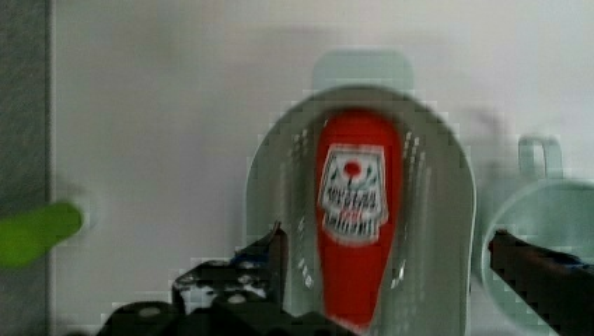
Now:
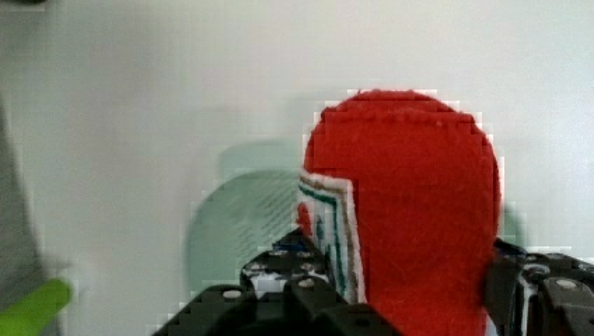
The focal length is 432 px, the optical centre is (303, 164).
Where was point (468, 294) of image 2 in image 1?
moved
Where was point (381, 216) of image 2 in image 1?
moved
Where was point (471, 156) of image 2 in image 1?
moved
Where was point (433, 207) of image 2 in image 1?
moved
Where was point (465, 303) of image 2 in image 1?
moved
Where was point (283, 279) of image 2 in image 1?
on the gripper
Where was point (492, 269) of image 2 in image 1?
on the gripper
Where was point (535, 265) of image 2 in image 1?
on the gripper
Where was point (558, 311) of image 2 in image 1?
on the gripper
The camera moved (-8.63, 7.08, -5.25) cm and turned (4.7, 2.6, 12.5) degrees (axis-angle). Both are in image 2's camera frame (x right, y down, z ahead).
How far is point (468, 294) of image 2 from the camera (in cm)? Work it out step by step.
Same point in image 1: it moved, so can't triangulate
Estimated depth ≈ 14.9 cm
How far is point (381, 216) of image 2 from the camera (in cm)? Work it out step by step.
Same point in image 1: it moved, so can't triangulate
Estimated depth ≈ 14.3 cm
